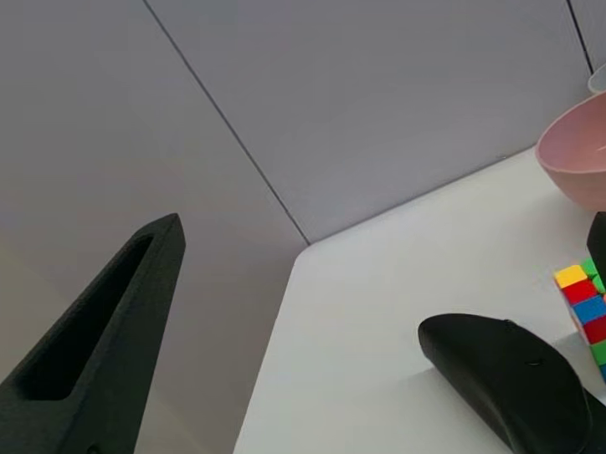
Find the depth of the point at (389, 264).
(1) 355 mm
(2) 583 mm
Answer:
(2)
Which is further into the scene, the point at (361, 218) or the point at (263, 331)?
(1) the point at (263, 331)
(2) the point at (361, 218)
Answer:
(1)
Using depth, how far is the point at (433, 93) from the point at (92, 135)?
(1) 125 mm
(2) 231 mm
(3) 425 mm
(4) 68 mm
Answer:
(3)
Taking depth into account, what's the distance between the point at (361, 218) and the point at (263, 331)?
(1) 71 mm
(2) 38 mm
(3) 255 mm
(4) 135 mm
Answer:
(3)
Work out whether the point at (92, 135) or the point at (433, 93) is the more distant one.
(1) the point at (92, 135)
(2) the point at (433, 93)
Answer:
(1)
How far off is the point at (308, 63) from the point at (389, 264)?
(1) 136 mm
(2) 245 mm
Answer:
(2)
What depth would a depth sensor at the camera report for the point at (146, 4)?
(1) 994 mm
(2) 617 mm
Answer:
(2)
